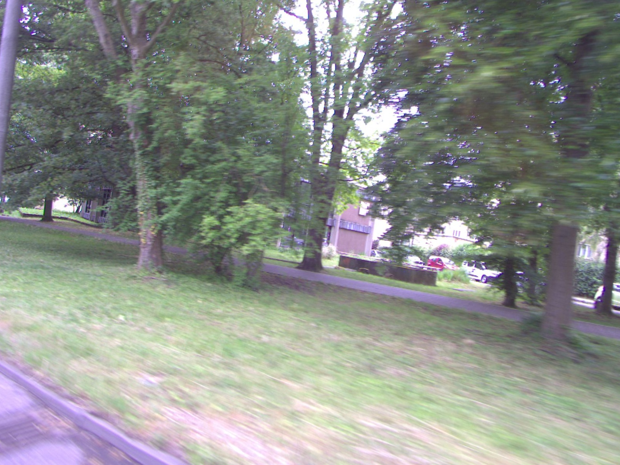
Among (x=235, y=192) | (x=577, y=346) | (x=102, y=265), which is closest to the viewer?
(x=577, y=346)

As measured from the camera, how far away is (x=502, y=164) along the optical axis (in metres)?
5.02

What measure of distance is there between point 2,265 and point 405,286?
13.5m

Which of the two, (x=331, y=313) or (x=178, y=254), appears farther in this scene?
(x=178, y=254)

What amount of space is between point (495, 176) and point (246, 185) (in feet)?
19.3

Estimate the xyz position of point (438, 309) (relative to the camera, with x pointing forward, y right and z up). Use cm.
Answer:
(1017, 344, -198)

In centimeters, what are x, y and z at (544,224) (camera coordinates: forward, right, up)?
(485, 296, 9)

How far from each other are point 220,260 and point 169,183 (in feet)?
7.52

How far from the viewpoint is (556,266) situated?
6.99 metres

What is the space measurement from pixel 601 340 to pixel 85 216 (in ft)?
146

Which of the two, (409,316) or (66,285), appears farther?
(409,316)

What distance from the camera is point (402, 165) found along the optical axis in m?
9.27

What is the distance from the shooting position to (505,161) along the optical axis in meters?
4.89

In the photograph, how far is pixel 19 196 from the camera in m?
10.4

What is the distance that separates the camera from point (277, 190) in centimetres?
954

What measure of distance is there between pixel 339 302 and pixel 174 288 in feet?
13.9

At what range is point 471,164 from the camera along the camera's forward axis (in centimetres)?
516

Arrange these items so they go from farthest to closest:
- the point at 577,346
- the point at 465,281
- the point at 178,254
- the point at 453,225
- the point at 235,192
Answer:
the point at 465,281, the point at 178,254, the point at 235,192, the point at 577,346, the point at 453,225

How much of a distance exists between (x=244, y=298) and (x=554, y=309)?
6273mm

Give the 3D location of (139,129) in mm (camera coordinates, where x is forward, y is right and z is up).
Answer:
(9114, -4040, 2338)

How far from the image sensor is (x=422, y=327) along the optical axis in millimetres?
7667

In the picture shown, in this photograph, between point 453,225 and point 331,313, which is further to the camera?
point 331,313

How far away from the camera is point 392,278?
782 inches
